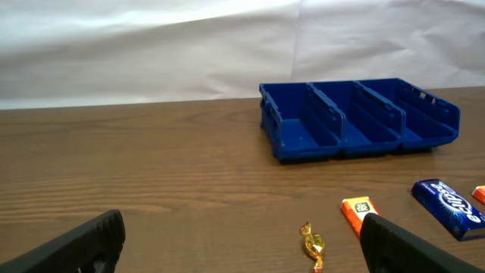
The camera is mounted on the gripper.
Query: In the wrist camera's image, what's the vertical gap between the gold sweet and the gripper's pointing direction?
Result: Down: 14.4 cm
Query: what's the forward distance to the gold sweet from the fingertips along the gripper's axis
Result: 11.5 cm
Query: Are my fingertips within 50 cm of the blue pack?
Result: Yes
